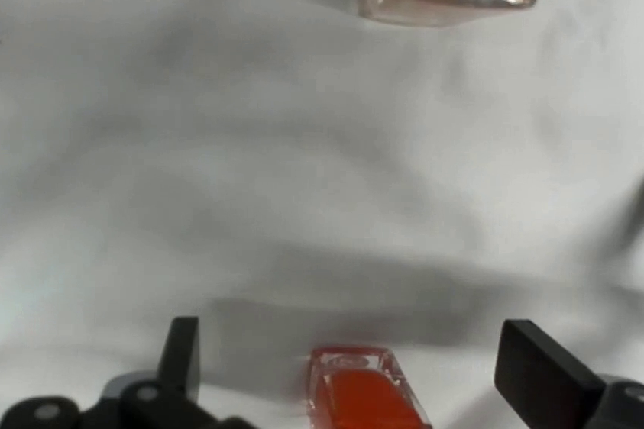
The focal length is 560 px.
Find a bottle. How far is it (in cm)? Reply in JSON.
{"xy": [369, 421], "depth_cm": 14.4}
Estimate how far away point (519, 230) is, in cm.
16.8
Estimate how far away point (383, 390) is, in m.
0.16
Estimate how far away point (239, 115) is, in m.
0.15
